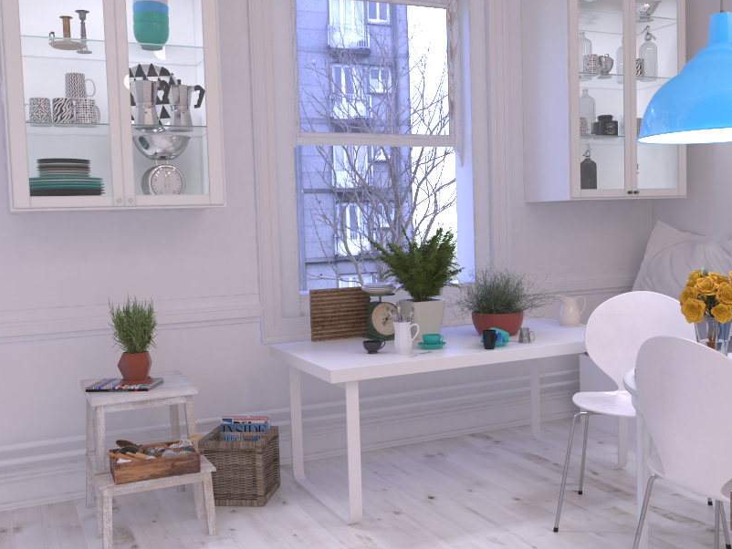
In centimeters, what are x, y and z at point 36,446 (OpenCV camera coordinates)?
(-139, 72, 344)

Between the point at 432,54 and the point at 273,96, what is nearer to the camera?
the point at 273,96

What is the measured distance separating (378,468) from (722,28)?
2353 mm

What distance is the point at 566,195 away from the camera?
4.17 m

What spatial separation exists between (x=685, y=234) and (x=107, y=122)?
321cm

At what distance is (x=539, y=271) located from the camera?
15.0 feet

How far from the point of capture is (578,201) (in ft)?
15.3

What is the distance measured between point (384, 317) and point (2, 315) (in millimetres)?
1624

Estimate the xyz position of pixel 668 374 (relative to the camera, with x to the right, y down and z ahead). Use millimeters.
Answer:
(777, 257, 2062)

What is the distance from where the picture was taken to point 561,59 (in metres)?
4.14

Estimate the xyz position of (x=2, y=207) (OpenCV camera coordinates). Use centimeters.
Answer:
(-151, -28, 341)

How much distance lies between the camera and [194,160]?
3.33 metres

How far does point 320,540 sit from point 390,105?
2.31m

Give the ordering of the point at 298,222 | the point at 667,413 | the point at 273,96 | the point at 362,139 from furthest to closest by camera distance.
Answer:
the point at 298,222 → the point at 362,139 → the point at 273,96 → the point at 667,413

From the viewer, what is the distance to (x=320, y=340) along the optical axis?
145 inches

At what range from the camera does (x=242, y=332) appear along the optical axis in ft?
12.7

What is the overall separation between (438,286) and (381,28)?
1.49 meters

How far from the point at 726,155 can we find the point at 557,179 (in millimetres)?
986

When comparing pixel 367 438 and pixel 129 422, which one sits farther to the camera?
pixel 367 438

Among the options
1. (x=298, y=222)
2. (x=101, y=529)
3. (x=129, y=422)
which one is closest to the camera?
(x=101, y=529)

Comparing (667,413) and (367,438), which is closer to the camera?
(667,413)

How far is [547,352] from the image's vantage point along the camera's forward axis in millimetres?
3362

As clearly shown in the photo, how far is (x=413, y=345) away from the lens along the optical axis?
3.48 m
